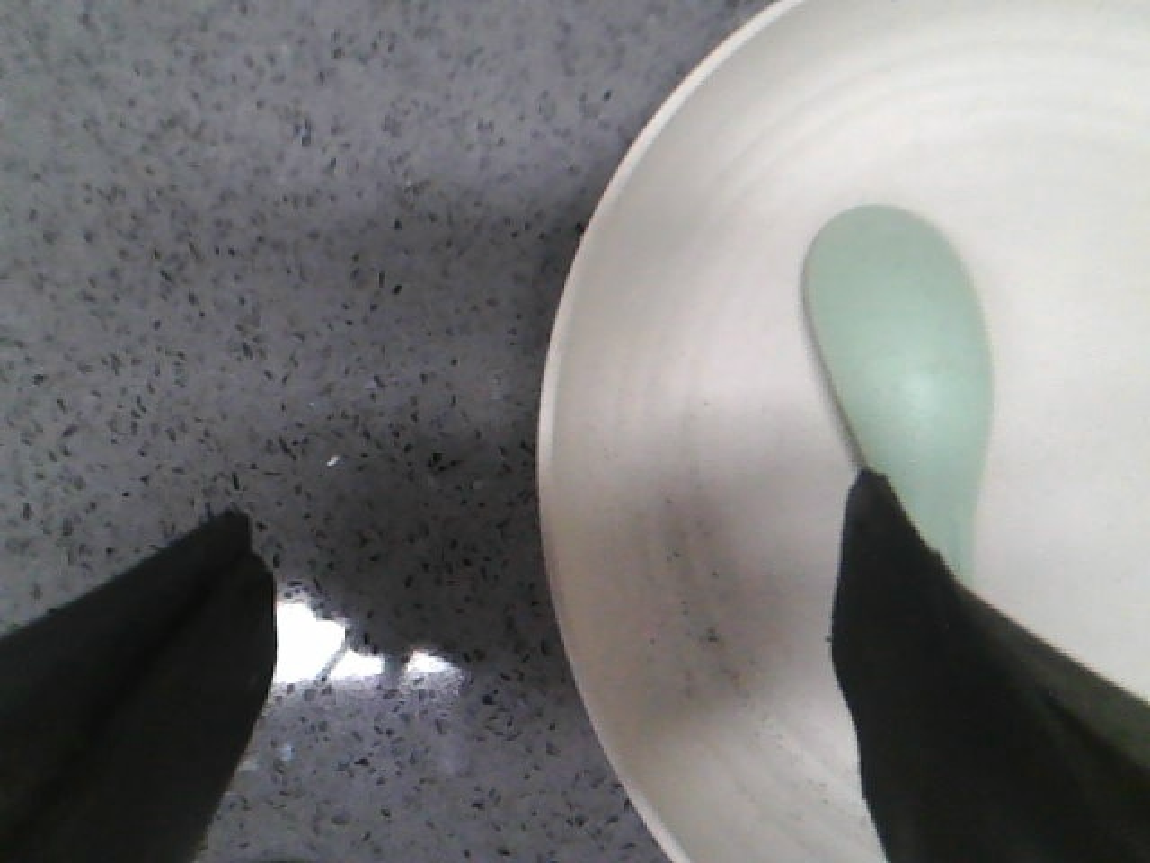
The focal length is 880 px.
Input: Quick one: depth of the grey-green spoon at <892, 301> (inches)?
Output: It's roughly 7.3 in from the lens.
